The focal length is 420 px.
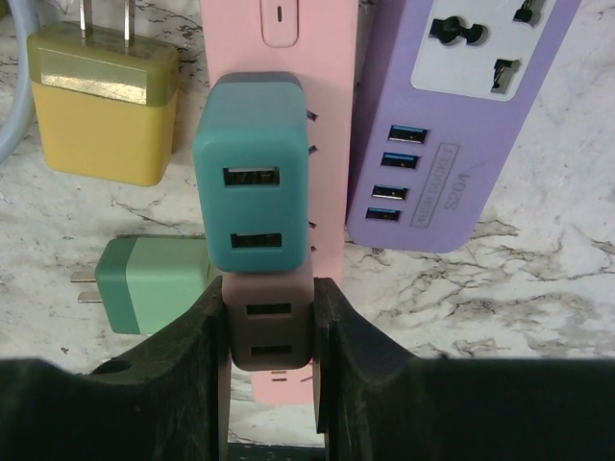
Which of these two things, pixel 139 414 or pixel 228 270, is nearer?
pixel 139 414

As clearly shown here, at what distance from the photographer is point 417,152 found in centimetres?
13.9

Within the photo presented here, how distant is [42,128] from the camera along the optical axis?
0.13m

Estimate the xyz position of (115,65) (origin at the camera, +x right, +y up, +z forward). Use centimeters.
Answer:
(-5.6, 4.8, 12.0)

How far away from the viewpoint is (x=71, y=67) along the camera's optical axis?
0.12 meters

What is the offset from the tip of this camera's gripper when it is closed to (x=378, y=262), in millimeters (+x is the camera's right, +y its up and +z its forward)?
(46, 4, 57)

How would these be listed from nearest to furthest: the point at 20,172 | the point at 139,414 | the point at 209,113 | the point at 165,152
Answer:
the point at 139,414 < the point at 209,113 < the point at 165,152 < the point at 20,172

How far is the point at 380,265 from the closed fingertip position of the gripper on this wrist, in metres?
0.07

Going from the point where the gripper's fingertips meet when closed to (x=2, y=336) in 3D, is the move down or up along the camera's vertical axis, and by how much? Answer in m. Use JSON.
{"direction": "down", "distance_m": 0.039}

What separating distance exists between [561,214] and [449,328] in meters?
0.09

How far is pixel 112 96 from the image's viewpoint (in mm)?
125

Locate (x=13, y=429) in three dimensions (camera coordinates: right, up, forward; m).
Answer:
(-0.022, -0.015, 0.030)

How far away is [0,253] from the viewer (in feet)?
0.62

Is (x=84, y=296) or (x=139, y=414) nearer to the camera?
(x=139, y=414)

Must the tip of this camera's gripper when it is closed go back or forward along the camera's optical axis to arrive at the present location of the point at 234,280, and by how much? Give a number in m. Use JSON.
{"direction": "back", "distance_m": 0.037}

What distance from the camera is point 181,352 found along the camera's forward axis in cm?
8.0

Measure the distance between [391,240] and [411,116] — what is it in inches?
1.90

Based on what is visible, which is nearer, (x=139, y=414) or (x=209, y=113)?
(x=139, y=414)

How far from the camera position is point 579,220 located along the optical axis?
0.20 m

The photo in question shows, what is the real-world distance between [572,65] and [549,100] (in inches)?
0.53

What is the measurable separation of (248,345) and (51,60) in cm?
10.2

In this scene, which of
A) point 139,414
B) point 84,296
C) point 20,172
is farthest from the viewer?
point 84,296

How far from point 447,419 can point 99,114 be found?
0.434 feet

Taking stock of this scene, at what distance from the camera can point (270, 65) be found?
0.399 ft

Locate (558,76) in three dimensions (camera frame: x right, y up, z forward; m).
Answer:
(0.094, 0.058, 0.157)

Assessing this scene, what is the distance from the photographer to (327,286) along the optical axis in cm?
12.9

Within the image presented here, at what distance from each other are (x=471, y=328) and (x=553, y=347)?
0.191 feet
